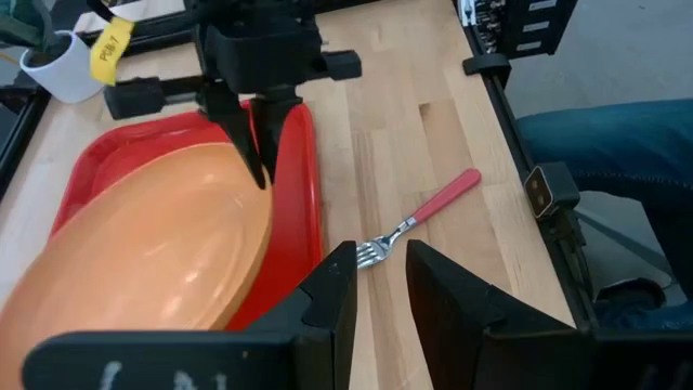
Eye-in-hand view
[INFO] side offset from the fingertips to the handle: Right by 12.3 cm.
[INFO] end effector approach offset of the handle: 28.5 cm.
